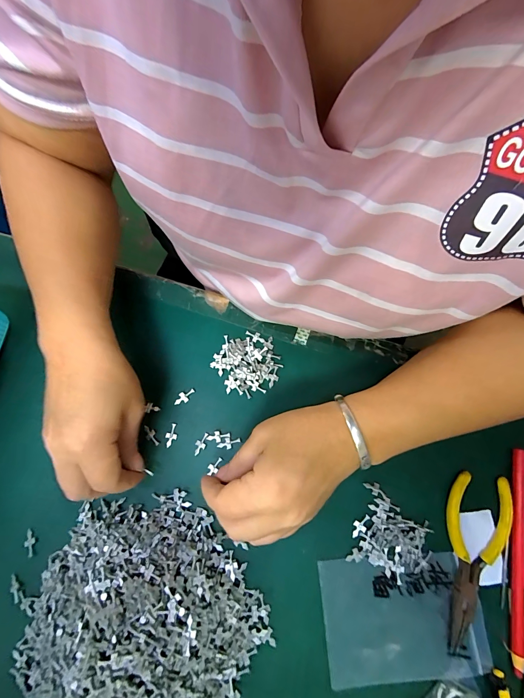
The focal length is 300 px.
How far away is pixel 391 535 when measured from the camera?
250 millimetres

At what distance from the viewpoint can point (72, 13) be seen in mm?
139

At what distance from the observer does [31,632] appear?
240mm

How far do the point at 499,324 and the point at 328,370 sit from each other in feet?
0.441

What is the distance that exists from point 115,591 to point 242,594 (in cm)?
9.6

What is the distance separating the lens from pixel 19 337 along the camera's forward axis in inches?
12.26

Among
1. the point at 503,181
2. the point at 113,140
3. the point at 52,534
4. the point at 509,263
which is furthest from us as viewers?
the point at 52,534

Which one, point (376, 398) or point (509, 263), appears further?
point (376, 398)

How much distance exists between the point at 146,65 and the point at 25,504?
13.42 inches

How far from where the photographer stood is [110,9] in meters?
0.138

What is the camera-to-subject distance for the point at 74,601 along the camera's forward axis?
0.730 ft

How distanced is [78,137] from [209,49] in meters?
0.165

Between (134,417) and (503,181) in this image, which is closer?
(503,181)

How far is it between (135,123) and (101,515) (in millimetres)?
297

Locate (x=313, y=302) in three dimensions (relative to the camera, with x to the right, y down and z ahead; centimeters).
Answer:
(3.9, -3.5, 22.6)

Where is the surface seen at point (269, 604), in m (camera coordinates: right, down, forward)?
(0.006, 0.206, 0.244)

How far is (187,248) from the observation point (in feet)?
0.819

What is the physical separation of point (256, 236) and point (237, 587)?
0.273 meters

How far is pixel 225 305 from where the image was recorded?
0.312m

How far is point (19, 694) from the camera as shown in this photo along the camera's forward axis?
231 millimetres

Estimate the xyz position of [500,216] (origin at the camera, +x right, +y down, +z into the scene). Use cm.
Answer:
(10.6, -5.9, 13.4)

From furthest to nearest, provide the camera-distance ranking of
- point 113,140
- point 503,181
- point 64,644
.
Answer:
point 64,644 → point 113,140 → point 503,181
